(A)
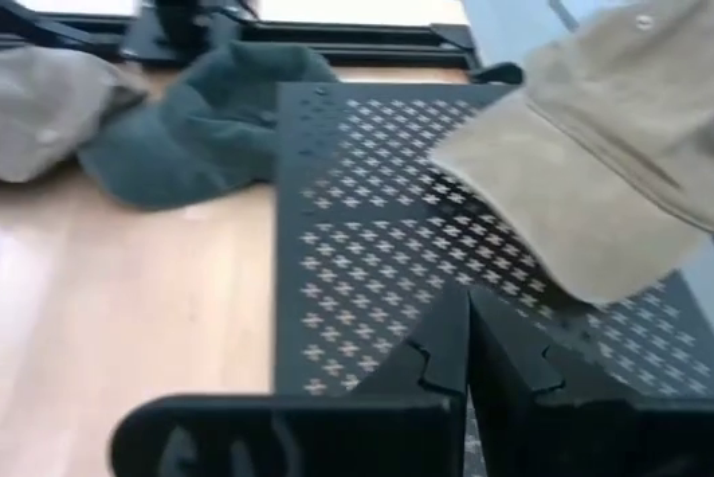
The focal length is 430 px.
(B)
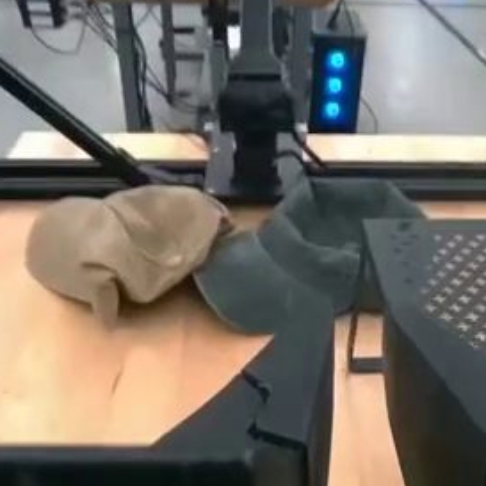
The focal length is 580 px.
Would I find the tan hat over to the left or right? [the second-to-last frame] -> right
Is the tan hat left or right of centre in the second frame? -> left
